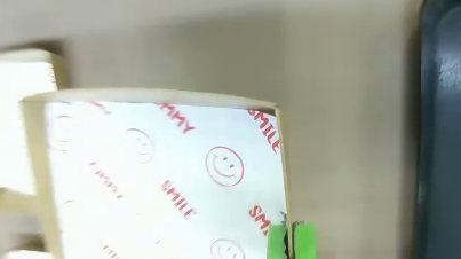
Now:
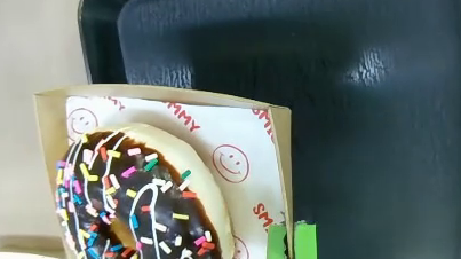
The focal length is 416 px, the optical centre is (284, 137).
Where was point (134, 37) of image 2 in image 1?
[451, 46]
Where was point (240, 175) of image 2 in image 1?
moved
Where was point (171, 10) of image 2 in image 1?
out of view
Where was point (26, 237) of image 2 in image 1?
hidden
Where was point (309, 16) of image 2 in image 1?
out of view
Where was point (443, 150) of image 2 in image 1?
out of view
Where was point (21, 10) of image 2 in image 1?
out of view
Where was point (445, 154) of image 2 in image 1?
out of view
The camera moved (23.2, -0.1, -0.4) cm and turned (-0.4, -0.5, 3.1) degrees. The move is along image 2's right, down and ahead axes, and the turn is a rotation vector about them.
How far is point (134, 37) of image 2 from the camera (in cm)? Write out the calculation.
Same point in image 1: (451, 46)
Lens distortion: too large to triangulate
Estimated depth ≈ 28.7 cm
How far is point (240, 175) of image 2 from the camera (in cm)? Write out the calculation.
Same point in image 1: it moved, so can't triangulate
Estimated depth ≈ 15.0 cm
